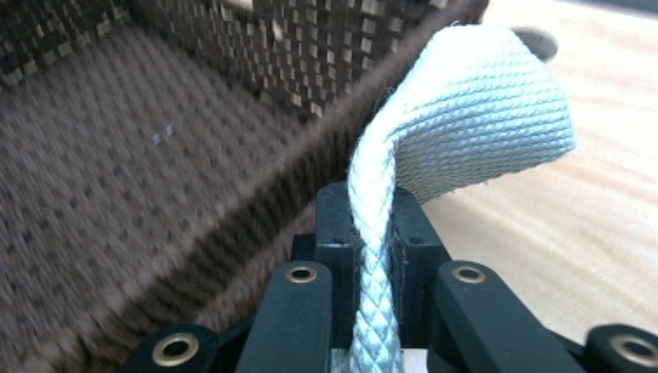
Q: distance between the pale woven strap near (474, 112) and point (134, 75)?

Approx. 315 mm

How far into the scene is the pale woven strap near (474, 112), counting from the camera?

Approx. 100 mm

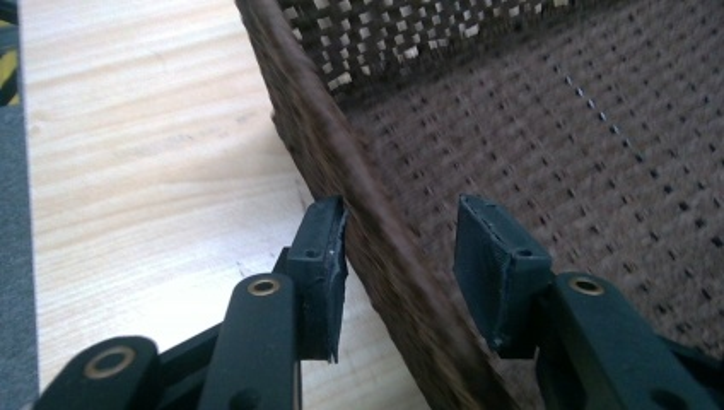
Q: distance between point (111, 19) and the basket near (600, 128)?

Approx. 343 mm

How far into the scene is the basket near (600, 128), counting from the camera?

Approx. 223 mm

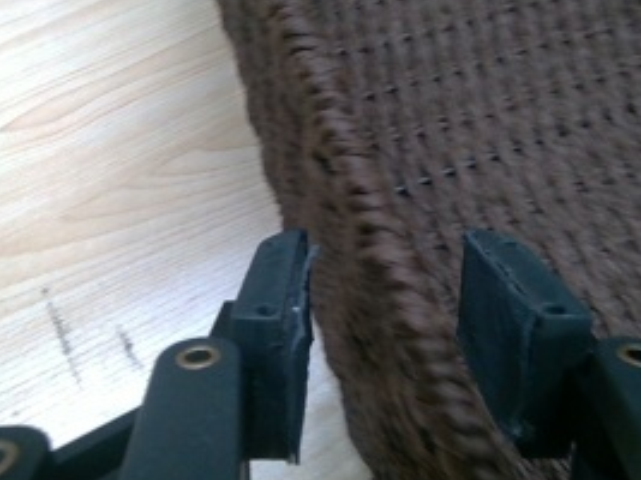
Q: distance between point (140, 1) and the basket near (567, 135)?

Approx. 214 mm

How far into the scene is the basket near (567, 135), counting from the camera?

Approx. 222 mm

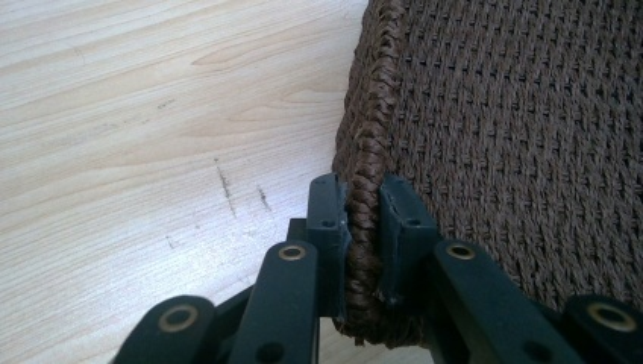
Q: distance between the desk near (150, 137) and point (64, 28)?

Approx. 120 mm

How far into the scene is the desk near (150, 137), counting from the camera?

Approx. 226 mm

